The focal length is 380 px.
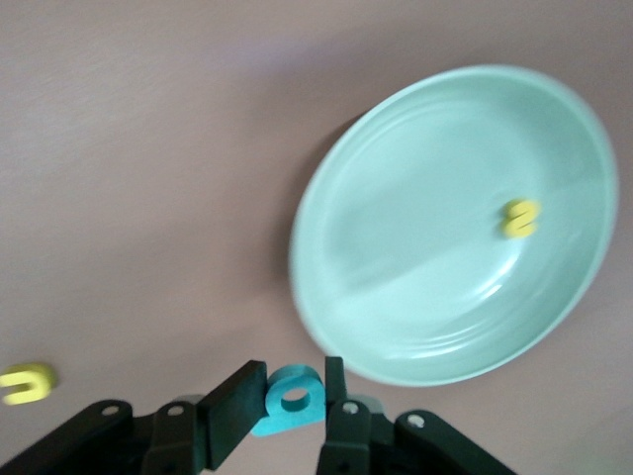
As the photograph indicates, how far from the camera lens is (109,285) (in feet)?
0.730

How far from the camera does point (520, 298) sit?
0.264 metres

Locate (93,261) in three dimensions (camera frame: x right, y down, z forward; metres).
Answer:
(-0.128, 0.013, 0.216)

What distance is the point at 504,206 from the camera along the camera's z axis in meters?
0.242

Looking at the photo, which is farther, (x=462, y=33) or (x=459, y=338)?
(x=459, y=338)

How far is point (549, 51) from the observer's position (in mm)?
215

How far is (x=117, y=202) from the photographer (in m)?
0.206

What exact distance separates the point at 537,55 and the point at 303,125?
5.47 inches

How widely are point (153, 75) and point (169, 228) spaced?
0.080m

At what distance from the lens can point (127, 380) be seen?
0.248 meters

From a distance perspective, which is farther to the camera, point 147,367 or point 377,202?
point 147,367

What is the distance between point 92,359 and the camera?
238 mm

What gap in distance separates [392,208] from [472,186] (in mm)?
52

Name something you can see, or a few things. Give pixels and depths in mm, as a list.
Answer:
- green plate (450,223): 241 mm

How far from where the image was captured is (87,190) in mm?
202

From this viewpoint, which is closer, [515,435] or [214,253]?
[214,253]

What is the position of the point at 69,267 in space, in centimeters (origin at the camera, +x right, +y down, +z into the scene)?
(-14.1, 1.6, 21.5)

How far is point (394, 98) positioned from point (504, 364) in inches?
9.03
